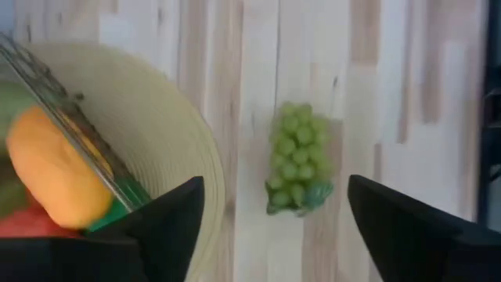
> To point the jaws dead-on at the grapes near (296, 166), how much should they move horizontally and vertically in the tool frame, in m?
Right: 0.043m, down: 0.077m
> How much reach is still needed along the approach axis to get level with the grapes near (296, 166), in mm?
187mm
